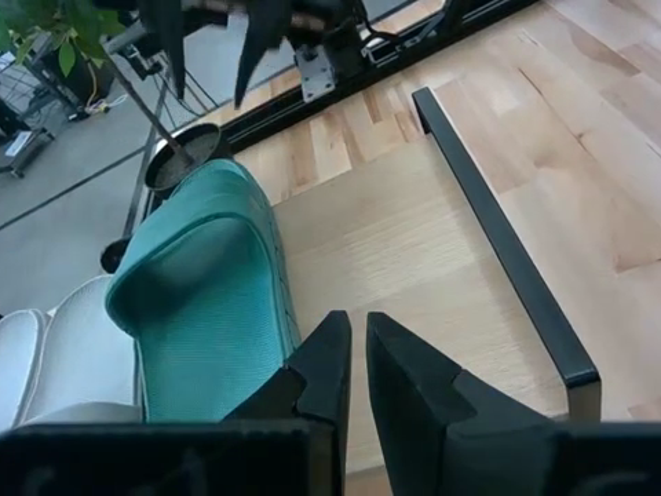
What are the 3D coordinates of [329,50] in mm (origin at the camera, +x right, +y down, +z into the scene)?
(-1, -282, 638)

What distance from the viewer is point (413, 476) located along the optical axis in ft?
0.227

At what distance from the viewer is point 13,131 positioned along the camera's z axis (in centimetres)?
383.9

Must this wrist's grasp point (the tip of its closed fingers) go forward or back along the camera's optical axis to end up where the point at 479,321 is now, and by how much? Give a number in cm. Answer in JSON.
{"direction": "forward", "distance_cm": 9.2}

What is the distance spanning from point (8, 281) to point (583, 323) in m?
3.187

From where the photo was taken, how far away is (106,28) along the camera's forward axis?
0.409m

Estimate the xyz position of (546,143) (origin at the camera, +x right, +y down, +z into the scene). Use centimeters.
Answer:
(21.3, -10.3, 44.8)

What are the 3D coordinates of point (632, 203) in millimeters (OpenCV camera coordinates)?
(247, -36, 369)

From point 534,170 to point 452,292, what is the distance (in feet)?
0.898

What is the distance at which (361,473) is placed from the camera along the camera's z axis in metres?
0.214

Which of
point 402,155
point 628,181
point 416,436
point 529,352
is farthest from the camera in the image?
point 628,181

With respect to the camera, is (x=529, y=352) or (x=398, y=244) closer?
(x=529, y=352)

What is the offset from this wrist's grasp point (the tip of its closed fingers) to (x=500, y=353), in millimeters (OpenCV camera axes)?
(64, 24, 79)

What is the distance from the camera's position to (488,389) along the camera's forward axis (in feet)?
0.222

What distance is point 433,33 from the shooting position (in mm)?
618

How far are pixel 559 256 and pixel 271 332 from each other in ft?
0.879

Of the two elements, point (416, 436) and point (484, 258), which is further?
point (484, 258)

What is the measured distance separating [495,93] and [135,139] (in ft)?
10.262

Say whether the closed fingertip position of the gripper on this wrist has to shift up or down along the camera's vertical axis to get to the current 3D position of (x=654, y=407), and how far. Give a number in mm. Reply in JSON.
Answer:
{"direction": "down", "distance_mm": 79}

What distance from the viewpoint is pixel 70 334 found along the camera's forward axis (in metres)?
0.293

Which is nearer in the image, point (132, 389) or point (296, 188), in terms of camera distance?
point (132, 389)

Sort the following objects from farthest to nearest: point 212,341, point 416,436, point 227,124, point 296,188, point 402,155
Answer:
point 227,124, point 296,188, point 402,155, point 212,341, point 416,436

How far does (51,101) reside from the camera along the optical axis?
3.963m

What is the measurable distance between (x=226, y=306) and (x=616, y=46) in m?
0.507

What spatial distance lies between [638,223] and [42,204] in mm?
3646

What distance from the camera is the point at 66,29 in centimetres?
38.5

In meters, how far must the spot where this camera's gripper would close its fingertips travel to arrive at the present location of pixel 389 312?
0.119
